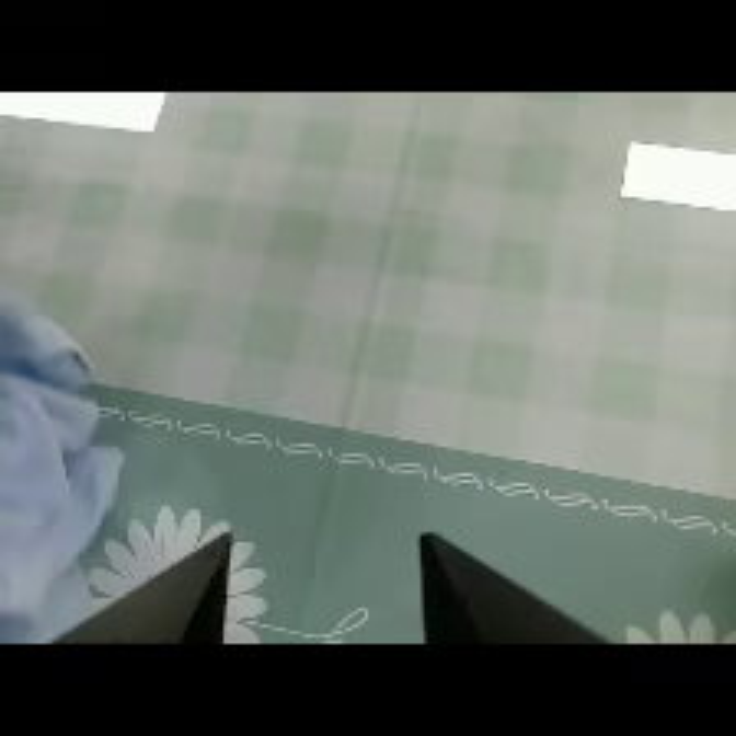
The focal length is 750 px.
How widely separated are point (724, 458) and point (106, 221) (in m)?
0.456

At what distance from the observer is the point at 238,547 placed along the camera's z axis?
1.585 feet

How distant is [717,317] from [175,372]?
36.3cm

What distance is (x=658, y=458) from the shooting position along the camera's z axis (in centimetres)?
46.9

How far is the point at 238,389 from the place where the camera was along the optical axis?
51.7 centimetres

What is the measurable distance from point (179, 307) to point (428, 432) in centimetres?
20.0

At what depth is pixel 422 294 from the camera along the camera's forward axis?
1.715 feet

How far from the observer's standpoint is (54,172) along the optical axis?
58.5 cm

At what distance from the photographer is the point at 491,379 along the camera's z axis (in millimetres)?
498

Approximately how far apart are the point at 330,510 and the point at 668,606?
0.683 ft

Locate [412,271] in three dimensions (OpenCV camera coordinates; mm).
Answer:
(65, -97, 529)

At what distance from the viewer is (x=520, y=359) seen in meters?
0.500

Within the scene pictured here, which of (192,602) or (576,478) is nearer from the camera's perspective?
(192,602)

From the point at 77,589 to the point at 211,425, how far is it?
5.32 inches

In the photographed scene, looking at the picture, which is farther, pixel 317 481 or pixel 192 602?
pixel 317 481

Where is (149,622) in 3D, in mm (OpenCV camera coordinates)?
(-31, 39, 138)

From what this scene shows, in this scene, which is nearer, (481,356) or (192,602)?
(192,602)

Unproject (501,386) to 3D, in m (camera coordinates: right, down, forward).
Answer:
(0.119, -0.015, 0.496)

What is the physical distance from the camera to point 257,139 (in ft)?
1.890

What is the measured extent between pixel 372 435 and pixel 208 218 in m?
0.209

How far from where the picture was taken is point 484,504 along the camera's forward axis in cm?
47.4
